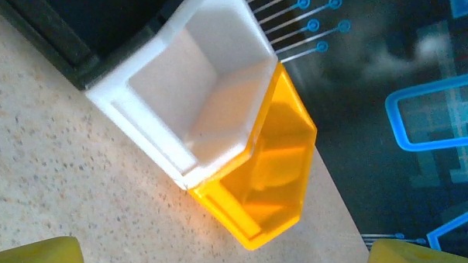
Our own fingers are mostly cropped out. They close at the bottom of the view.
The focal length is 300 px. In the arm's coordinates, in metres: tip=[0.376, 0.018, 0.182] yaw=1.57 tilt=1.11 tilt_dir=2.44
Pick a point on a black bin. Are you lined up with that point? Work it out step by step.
Black bin: pixel (65, 3)
Going straight down, the gripper lands at: (20, 238)
Error right in the picture ≈ 0.001 m
Error up in the picture ≈ 0.182 m
Picture right, in the arm's axes = (cos(yaw), sin(yaw)) = (cos(1.57), sin(1.57)) = (0.001, 1.000)
Picture up, in the arm's axes = (-sin(yaw), cos(yaw)) = (-1.000, 0.001)
Move = error right × picture right + error up × picture up = 0.001 × (0.001, 1.000) + 0.182 × (-1.000, 0.001) = (-0.182, 0.001) m
Target = tip + move = (0.376, 0.018) + (-0.182, 0.001) = (0.194, 0.019) m
Distance to move = √((-0.182)² + 0.001²) = 0.182 m
Lined up (within 0.02 m)? 0.182 ≥ 0.02, so no
